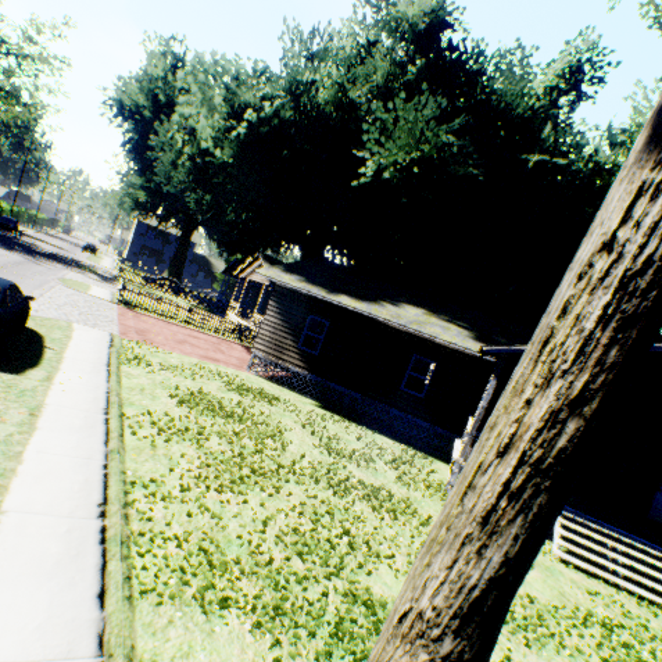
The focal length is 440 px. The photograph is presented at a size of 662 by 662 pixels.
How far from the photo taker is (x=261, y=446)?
36.8ft

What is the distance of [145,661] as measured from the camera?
155 inches

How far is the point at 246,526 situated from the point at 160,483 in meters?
1.65

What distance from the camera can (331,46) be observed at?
93.0ft

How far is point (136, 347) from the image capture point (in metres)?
17.2

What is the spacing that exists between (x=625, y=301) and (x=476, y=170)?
885 inches

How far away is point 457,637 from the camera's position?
2.10m

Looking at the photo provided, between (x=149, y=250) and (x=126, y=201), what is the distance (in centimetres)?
1057

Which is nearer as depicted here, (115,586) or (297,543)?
(115,586)

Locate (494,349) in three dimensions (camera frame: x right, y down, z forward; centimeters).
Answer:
(462, 57, 1263)

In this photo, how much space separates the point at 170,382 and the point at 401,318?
9392mm

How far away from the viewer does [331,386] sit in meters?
19.7

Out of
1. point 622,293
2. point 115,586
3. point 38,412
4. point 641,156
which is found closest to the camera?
point 622,293

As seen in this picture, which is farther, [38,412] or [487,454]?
[38,412]

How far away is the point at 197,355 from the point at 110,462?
43.0 feet

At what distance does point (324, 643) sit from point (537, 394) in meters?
4.55

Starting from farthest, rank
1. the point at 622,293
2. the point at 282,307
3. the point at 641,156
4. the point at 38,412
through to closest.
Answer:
the point at 282,307 → the point at 38,412 → the point at 641,156 → the point at 622,293

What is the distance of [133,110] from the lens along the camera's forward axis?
2000 inches

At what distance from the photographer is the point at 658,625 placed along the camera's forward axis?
29.9 ft

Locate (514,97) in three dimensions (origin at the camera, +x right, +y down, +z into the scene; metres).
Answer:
(8.87, -11.18, 22.79)

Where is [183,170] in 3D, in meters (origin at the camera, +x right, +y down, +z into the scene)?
(-9.22, -9.89, 28.62)

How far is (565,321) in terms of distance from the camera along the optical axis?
220 centimetres

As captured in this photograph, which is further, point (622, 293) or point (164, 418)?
point (164, 418)
